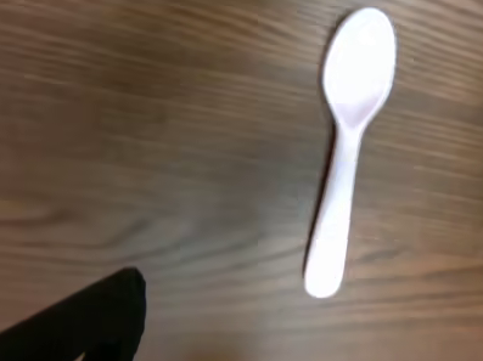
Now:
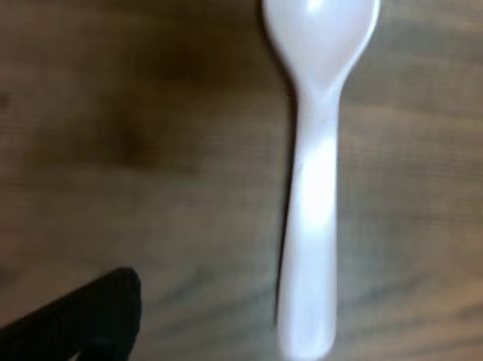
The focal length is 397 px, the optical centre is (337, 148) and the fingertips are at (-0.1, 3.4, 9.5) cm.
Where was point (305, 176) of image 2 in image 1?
[335, 180]
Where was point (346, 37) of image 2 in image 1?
[369, 98]
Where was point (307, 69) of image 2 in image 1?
[343, 116]
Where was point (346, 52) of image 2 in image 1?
[368, 107]
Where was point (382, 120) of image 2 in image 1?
[385, 148]
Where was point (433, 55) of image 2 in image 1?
[421, 111]
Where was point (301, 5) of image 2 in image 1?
[344, 78]
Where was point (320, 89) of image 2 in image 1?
[350, 128]
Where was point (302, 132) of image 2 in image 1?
[336, 152]
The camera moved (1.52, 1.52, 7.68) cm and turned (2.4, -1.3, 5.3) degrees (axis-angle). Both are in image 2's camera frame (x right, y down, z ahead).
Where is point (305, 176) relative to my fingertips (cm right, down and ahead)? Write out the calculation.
Match in image 1: (335, 180)
Lens distortion: small
Without the rotation = (335, 180) rotated by (-2.4, 1.3, -5.3) degrees = (348, 196)
Shift in x = 348 - 305 = 43 px
Pixels from centre = 348 - 337 = 11 px
Depth = (focal length * move right - pixels from centre * move ahead) / shift = (397 * 1.52 - 11 * 7.68) / 43 = (603.44 - 84.48) / 43 = 518.96 / 43 = 12.1 cm
Right of the camera = (x - centre x) * depth / focal length = (305 - 337) * 12.1 / 397 = -1.0 cm
Down from the camera = (y - centre y) * depth / focal length = (176 - 148) * 12.1 / 397 = 0.9 cm
Offset = (right, down, depth) - fingertips = (-1.0, 0.9, 12.1) - (-0.1, 3.4, 9.5) = (-0.9, -2.5, 2.6) cm
Between the fingers? no
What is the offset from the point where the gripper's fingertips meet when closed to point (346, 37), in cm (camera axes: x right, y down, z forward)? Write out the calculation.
Match in image 1: (369, 98)
Lens distortion: small
Without the rotation = (369, 98) rotated by (-2.4, 1.3, -5.3) degrees = (374, 112)
Shift in y = 112 - 37 = 75 px
Pixels from centre = 112 - 148 = -36 px
Depth = (focal length * move down - pixels from centre * move ahead) / shift = (397 * 1.52 - (-36) * 7.68) / 75 = (603.44 - (-276.48)) / 75 = 879.92 / 75 = 11.7 cm
Right of the camera = (x - centre x) * depth / focal length = (346 - 337) * 11.7 / 397 = 0.3 cm
Down from the camera = (y - centre y) * depth / focal length = (37 - 148) * 11.7 / 397 = -3.3 cm
Offset = (right, down, depth) - fingertips = (0.3, -3.3, 11.7) - (-0.1, 3.4, 9.5) = (0.4, -6.7, 2.2) cm
Between the fingers? no
